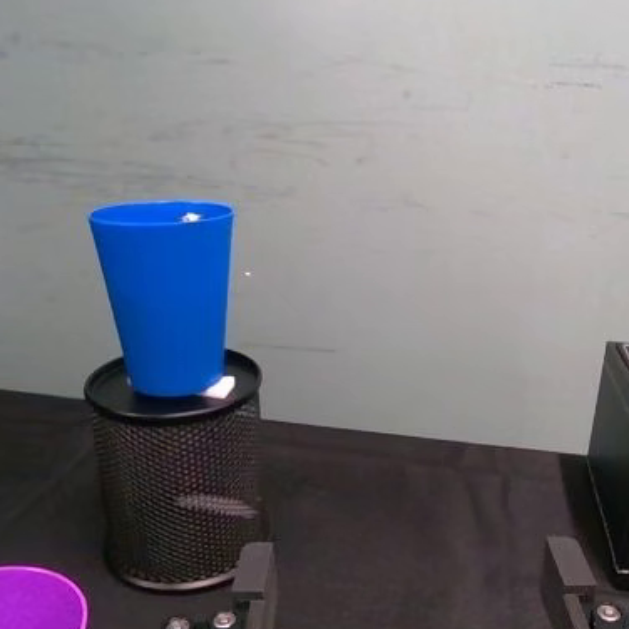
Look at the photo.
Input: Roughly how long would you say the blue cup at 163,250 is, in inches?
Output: around 3.7 inches
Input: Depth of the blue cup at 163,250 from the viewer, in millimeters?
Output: I'd estimate 267 millimeters.
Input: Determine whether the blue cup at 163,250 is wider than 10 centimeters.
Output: No.
